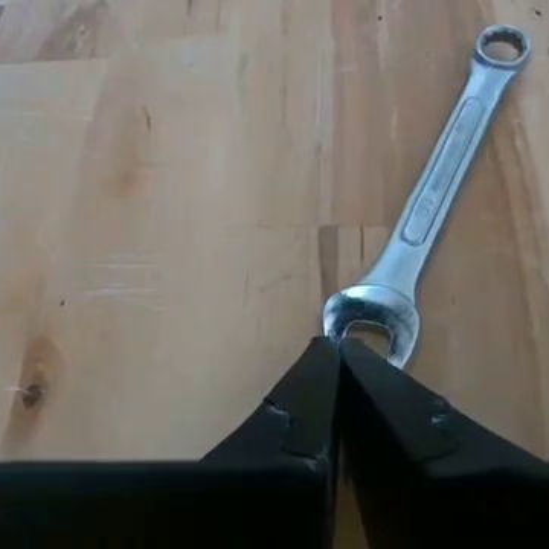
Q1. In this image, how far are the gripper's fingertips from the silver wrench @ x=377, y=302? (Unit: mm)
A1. 18

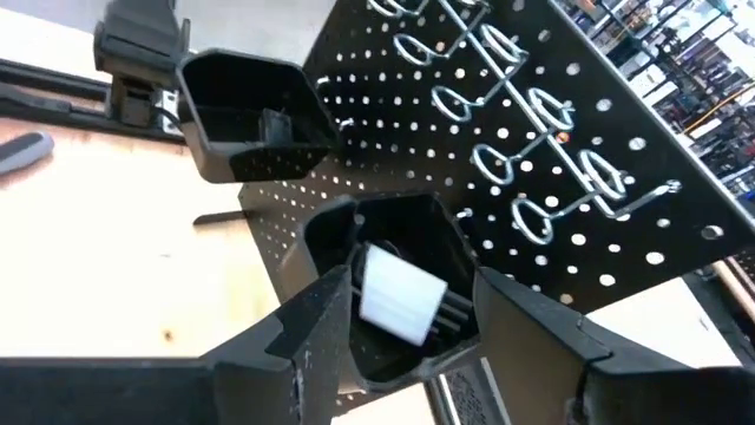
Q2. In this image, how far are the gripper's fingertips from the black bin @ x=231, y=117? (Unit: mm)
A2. 317

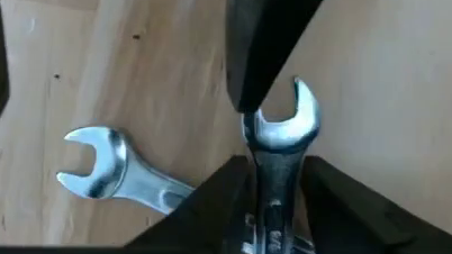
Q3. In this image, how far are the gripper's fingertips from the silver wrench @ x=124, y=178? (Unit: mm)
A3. 44

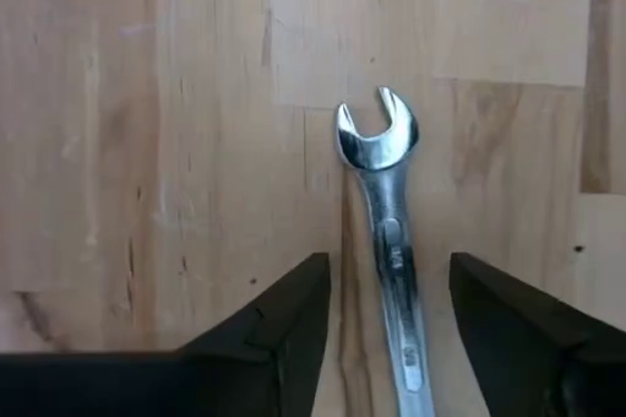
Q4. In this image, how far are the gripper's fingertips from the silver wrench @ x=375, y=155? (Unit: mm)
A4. 31

